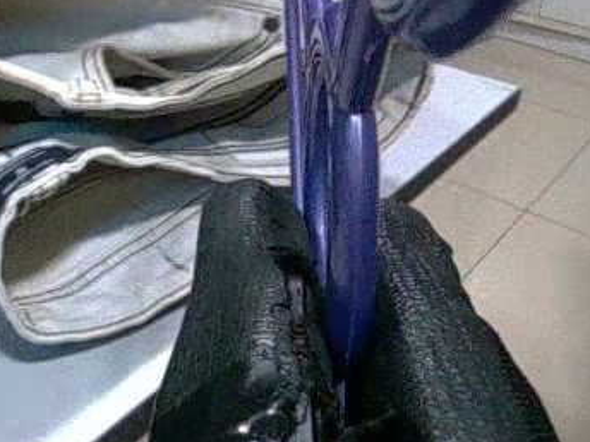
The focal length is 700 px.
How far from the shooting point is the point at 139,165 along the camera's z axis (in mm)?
251

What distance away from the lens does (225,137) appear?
1.055 ft

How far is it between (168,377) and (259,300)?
1.1cm

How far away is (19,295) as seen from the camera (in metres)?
0.258

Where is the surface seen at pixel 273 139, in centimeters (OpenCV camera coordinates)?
(-1.0, -3.9, 33.1)

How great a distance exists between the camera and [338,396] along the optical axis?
0.068 meters

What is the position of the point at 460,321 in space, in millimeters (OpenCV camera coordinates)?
(15, 9, 67)

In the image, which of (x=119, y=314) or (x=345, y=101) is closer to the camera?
(x=345, y=101)

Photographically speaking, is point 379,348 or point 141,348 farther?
point 141,348

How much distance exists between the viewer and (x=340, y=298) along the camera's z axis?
0.226 feet

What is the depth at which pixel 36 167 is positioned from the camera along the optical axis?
0.777 feet

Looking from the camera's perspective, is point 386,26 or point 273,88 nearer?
point 386,26

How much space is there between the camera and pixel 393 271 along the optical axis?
7.1 centimetres

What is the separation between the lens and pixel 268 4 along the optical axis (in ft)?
1.155

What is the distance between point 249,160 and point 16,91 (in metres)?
0.099

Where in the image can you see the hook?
(323,105)

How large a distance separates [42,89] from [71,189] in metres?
0.060

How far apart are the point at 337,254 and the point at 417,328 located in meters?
0.010
